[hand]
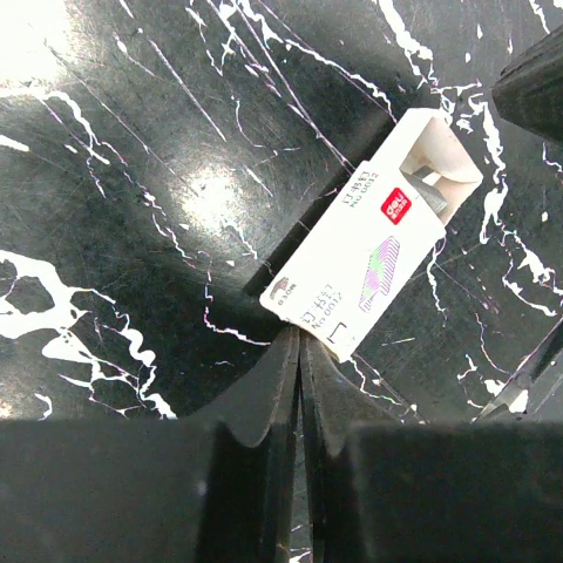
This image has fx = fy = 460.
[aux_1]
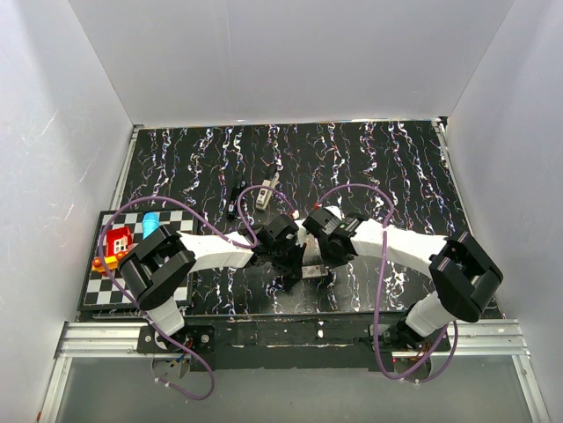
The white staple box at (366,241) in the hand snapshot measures 32mm across.
